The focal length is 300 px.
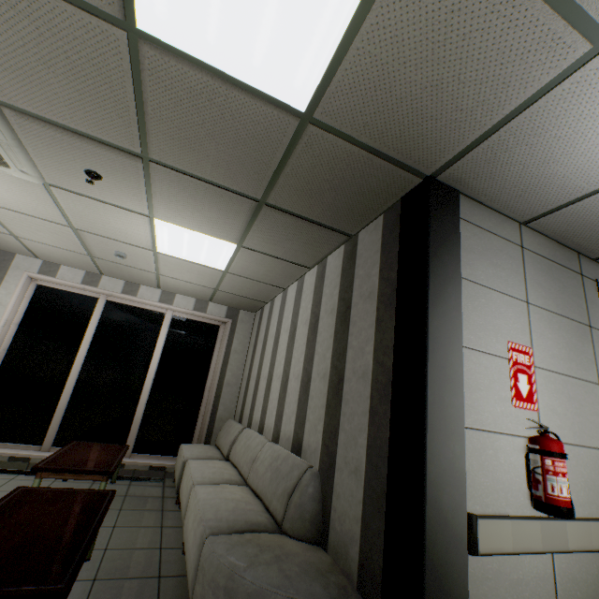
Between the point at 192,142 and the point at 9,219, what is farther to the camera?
the point at 9,219

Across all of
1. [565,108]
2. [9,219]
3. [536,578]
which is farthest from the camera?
[9,219]

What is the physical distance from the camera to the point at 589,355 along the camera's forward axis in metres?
2.47

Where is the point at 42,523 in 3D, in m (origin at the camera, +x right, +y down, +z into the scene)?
(-1.83, 1.60, 2.14)

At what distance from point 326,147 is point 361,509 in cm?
244

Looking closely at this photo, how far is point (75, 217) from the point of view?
361 centimetres

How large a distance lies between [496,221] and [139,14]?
2.67m

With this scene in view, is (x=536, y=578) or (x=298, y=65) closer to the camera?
(x=298, y=65)

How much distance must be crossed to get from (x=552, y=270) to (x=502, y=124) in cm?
149

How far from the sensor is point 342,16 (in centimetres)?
136

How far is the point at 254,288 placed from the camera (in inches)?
200

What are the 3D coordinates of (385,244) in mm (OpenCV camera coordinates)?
(722, -461, 2523)

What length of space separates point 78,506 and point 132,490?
2364 millimetres

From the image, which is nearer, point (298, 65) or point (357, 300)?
point (298, 65)

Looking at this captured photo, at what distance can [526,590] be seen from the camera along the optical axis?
167 cm

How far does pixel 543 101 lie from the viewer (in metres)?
1.58

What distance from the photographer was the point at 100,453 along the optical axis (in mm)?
4148

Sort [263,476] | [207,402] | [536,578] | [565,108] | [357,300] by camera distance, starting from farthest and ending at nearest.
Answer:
1. [207,402]
2. [263,476]
3. [357,300]
4. [536,578]
5. [565,108]

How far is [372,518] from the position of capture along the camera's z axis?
1.86m

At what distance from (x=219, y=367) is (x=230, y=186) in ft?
14.1

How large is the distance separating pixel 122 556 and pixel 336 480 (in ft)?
7.45

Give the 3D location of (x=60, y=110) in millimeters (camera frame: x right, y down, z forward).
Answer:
(-1689, -1332, 2115)

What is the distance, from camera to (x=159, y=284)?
224 inches
